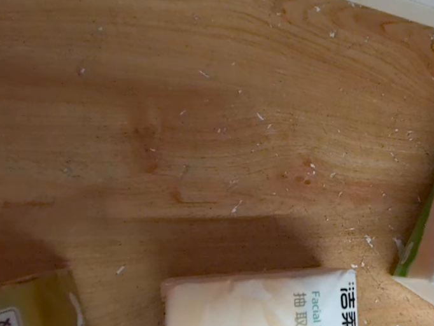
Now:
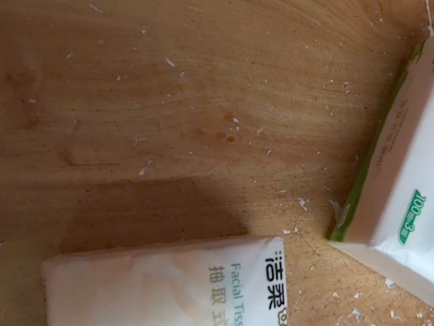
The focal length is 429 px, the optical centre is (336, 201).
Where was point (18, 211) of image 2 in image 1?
[137, 240]
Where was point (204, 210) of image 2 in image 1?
[284, 244]
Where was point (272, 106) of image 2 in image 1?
[343, 153]
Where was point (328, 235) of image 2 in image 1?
[391, 270]
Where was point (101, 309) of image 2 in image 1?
[207, 324]
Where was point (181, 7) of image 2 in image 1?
[270, 71]
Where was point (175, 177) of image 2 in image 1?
[260, 214]
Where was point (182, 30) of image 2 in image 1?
[270, 90]
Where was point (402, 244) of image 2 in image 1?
out of view
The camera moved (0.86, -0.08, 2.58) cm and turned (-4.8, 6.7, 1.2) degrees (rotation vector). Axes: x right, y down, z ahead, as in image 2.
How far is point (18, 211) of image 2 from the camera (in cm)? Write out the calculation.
In image 1: (137, 240)
Lens distortion: small
Corrected for the turn = (137, 240) rotated by (4.8, -6.7, -1.2) degrees = (74, 210)
Parallax in x = 74 - 18 = 56 px
Pixels from centre = 74 - 336 = -262 px
Depth = (focal length * move right - pixels from centre * move ahead) / parallax = (429 * 0.86 - (-262) * 2.58) / 56 = (368.94 - (-675.96)) / 56 = 1044.9 / 56 = 18.7 cm
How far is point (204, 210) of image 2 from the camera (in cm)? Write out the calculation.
In image 1: (284, 244)
Lens distortion: small
Corrected for the turn = (284, 244) rotated by (4.8, -6.7, -1.2) degrees = (233, 210)
Parallax in x = 233 - 204 = 29 px
Pixels from centre = 233 - 336 = -103 px
Depth = (focal length * move right - pixels from centre * move ahead) / parallax = (429 * 0.86 - (-103) * 2.58) / 29 = (368.94 - (-265.74)) / 29 = 634.68 / 29 = 21.9 cm
